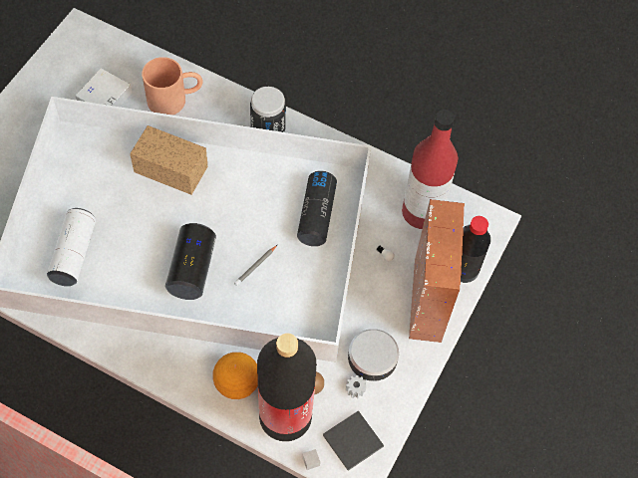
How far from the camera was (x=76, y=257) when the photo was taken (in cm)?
183.0

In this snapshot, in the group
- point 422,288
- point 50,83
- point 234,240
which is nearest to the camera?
point 422,288

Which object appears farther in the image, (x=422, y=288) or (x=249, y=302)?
(x=249, y=302)

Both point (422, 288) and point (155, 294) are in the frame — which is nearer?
point (422, 288)

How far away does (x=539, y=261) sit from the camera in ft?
8.778

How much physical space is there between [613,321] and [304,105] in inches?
39.12

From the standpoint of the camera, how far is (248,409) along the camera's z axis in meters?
1.759

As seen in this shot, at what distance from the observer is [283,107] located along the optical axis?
76.92 inches

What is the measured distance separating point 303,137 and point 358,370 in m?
0.449

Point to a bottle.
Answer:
(286, 387)

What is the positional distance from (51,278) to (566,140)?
1566 millimetres

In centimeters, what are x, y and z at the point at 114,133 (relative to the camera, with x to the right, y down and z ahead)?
(-39.0, -20.0, 200.9)

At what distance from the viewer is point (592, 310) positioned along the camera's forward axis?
2615 mm

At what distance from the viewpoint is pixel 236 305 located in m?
1.847

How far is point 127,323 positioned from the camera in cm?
180.3

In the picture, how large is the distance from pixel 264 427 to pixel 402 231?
1.489 ft

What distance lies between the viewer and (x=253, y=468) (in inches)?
94.25

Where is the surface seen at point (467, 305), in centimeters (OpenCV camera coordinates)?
(26.2, 11.7, 186.6)
